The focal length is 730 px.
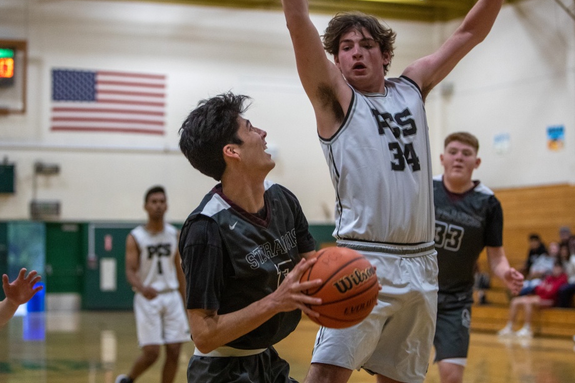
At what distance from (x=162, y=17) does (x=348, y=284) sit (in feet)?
64.2

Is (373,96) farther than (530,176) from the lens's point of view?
No

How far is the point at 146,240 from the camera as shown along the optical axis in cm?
778

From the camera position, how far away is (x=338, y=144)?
11.6 ft

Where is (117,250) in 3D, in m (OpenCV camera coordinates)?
(-4.73, 1.63, 20.54)

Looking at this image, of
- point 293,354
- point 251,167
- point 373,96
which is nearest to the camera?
point 251,167

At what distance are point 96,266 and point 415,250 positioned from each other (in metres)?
17.9

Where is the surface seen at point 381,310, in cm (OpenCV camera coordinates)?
(44, 56, 344)

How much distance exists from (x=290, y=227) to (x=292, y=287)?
2.25ft

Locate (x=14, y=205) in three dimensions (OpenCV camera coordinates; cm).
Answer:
(-742, 38, 2001)

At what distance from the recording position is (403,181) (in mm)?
3478

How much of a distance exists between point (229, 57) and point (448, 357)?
17.7m

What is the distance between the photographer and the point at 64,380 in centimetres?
853

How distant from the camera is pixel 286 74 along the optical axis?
21944mm

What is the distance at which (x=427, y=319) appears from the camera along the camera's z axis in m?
3.59

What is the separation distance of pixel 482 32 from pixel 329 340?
182 centimetres

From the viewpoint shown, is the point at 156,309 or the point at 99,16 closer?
the point at 156,309

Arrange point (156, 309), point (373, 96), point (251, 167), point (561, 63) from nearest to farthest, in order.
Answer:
point (251, 167) → point (373, 96) → point (156, 309) → point (561, 63)

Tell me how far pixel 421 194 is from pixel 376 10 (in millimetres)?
19268

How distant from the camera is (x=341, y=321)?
280 cm

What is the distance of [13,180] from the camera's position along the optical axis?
65.2 feet

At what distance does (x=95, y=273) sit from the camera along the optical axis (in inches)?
802
